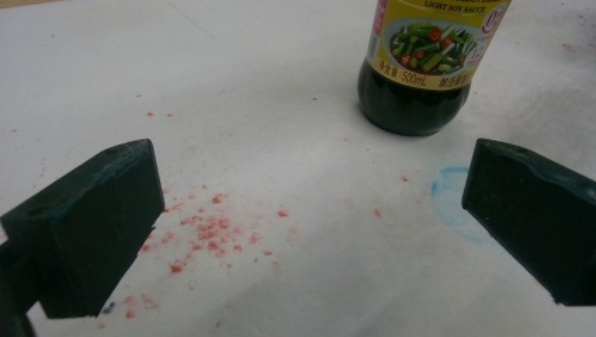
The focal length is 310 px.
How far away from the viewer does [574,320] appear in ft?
0.551
